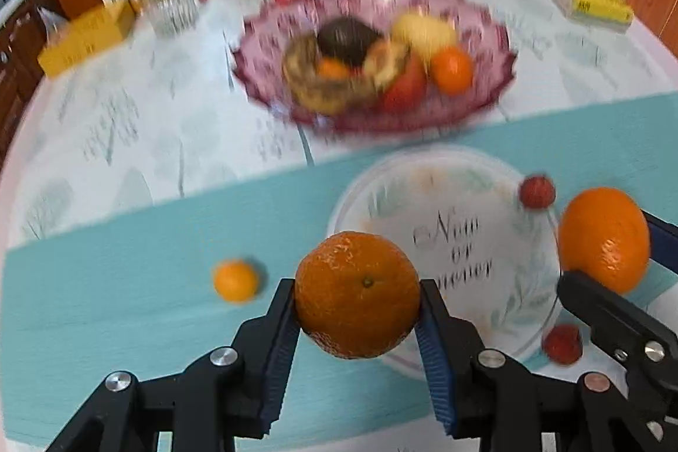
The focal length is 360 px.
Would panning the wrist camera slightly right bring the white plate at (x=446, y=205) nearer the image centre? yes
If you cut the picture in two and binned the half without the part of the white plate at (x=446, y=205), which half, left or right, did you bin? left
